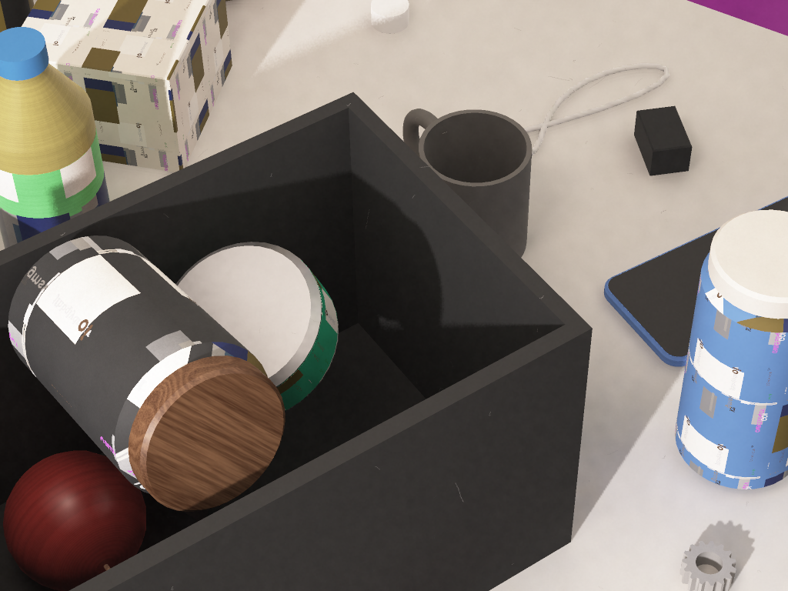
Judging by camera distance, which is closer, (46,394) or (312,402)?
(46,394)

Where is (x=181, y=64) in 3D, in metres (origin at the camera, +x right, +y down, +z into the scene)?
(-0.131, -0.142, 1.090)

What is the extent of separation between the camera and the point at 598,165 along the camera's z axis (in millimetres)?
1128

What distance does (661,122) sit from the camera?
112.1 cm

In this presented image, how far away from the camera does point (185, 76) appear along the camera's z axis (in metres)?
1.10

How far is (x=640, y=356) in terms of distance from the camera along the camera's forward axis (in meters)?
1.02

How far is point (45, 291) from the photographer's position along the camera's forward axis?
0.82 meters

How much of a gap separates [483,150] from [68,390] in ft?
1.21

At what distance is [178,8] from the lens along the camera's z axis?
1117mm

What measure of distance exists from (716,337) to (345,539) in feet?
0.71

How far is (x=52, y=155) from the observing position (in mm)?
981

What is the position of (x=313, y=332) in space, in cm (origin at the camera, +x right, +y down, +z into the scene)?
(-3.9, 1.8, 85.1)

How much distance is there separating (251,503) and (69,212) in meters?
0.33

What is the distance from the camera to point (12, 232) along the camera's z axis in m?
1.03

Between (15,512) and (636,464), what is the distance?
0.33m

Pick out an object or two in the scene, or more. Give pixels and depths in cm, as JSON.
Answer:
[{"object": "box", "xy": [141, 70], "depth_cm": 107.6}, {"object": "gear", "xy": [710, 559], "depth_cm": 91.8}]

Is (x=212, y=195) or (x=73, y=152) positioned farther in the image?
(x=73, y=152)

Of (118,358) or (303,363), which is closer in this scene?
(118,358)
